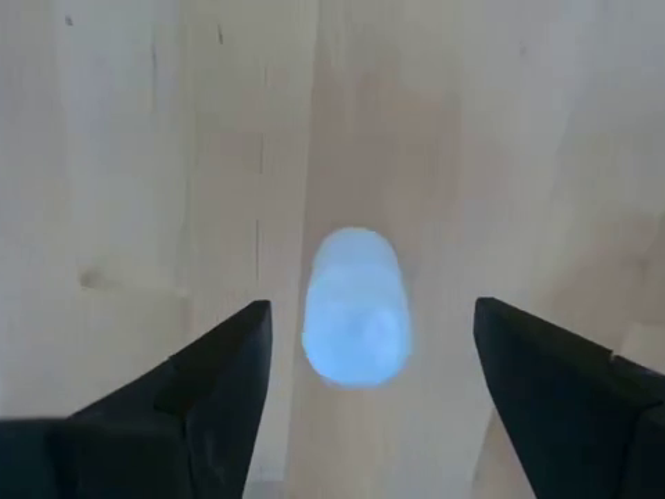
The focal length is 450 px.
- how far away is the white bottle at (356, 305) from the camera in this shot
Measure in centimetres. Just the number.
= 12.9
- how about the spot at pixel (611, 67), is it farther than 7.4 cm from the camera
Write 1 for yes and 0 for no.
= 1
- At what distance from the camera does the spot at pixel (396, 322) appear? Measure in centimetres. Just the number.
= 12.9
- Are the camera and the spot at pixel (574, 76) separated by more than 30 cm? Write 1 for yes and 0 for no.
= 0
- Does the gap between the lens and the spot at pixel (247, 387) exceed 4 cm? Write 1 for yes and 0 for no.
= 1
